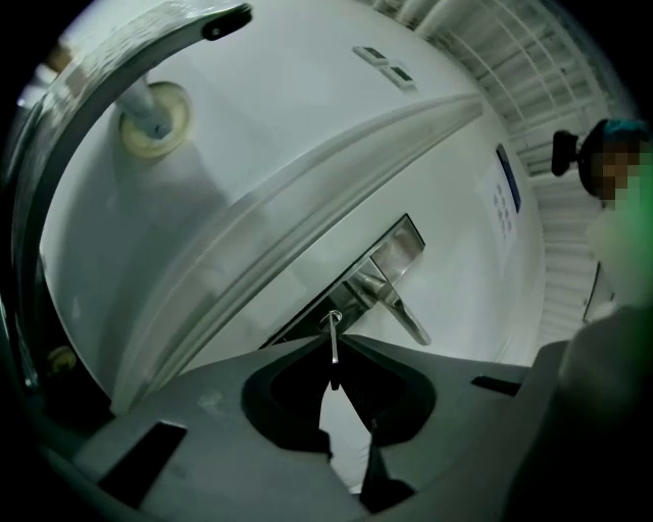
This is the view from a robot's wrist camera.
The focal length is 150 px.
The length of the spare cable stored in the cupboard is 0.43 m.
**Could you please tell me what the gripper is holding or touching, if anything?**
The gripper does not appear to be clearly holding anything, though a metal handle is just beyond it.

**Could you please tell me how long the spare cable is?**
It is 0.43 m long.

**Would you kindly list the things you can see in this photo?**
I can see a white door and its frame, a metal lever on a shiny plate, a wall switch, a sheet of paper, a person and parts of the gripper.

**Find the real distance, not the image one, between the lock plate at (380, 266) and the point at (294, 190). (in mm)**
160 millimetres

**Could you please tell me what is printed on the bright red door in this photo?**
The door is white, not red.

